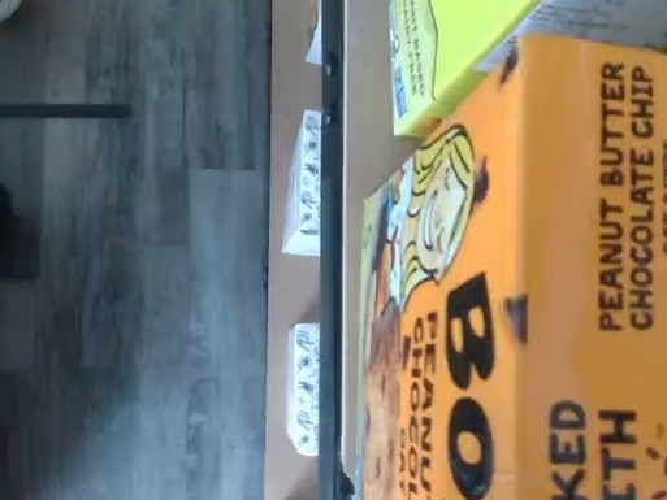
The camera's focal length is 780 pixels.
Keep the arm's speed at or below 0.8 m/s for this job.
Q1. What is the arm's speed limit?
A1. The arm's speed limit is 0.8 m/s.

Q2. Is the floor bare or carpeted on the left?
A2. The floor on the left is bare, with a grey wood-plank look.

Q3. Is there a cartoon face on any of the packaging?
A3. Yes, a smiling cartoon face with yellow hair is printed on a box.

Q4. Please identify which of pixel [311, 494] and the orange box at [559, 329] is nearest the camera.
A4. The orange box at [559, 329].

Q5. How far is pixel [3, 473] beyond pixel [497, 140] as seen from the camera? Use mm.
A5. 781 mm.

Q6. Quick one: depth of pixel [354, 56]? Use mm.
A6. 291 mm.

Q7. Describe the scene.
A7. A large orange food box and a yellow-green box are on the right, on a tan surface. A dark bar runs down the middle, with small white patterned objects beside it. On the left is a grey wood-look floor with a dark rod over it.

Q8. Need to know the nearer one: pixel [85, 130] or pixel [447, 283].
A8. Pixel [447, 283].

